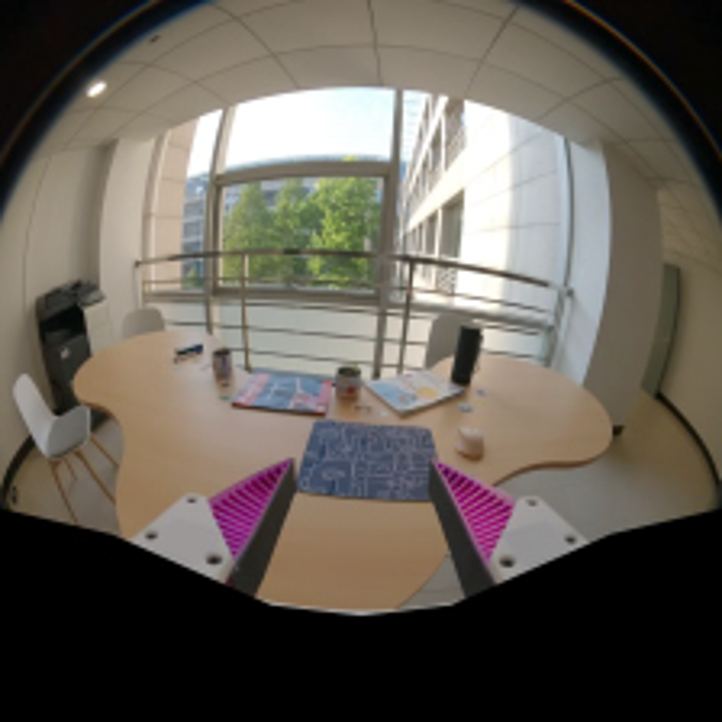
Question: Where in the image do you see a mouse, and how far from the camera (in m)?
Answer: x=468, y=443, 0.62 meters

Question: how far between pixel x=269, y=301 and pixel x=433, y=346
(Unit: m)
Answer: 1.38

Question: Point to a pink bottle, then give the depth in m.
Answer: pink bottle not visible

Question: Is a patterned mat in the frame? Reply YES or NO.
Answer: YES

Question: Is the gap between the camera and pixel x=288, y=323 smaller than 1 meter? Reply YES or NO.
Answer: NO

